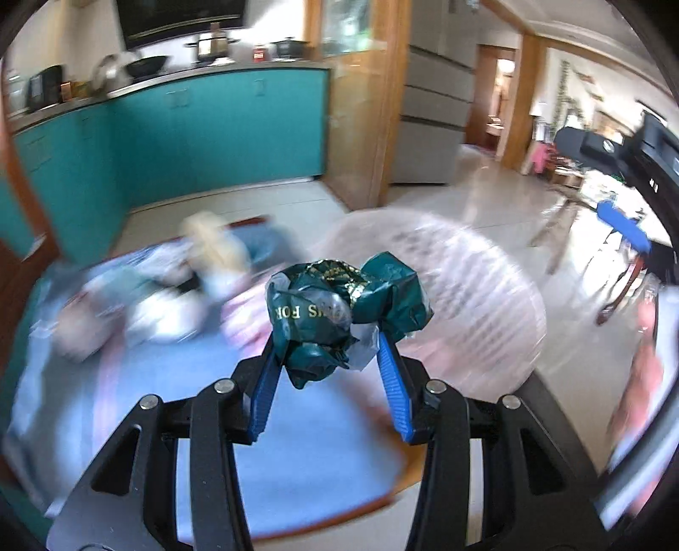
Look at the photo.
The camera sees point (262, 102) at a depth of 1189 millimeters.
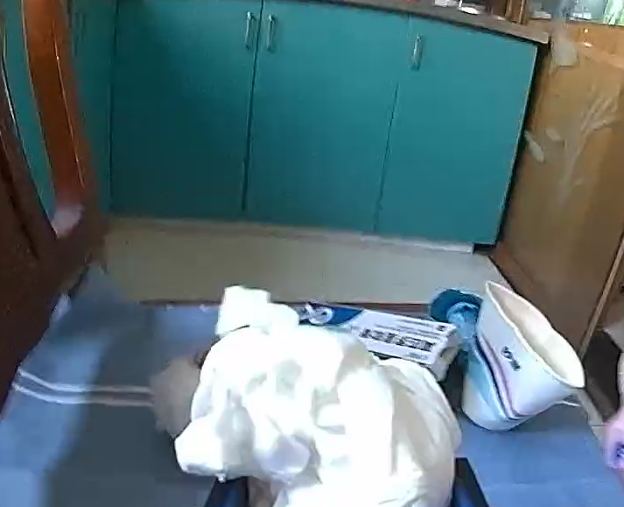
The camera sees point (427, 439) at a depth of 104 millimeters.
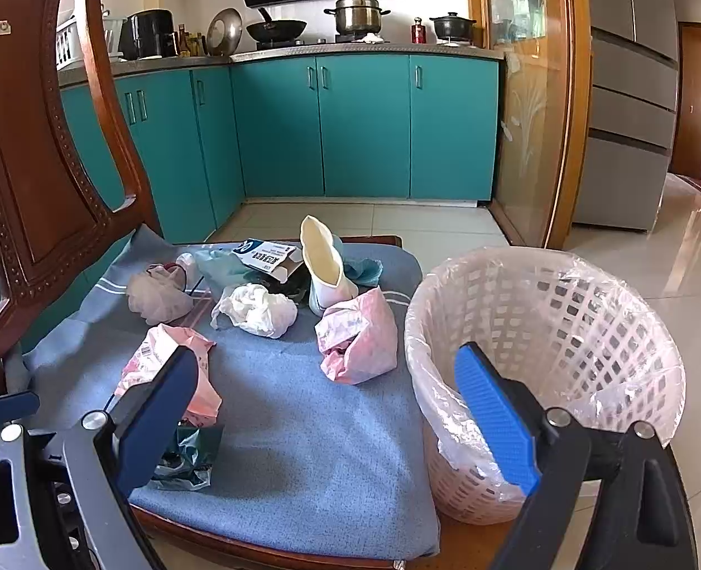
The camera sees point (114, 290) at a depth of 412 millimeters.
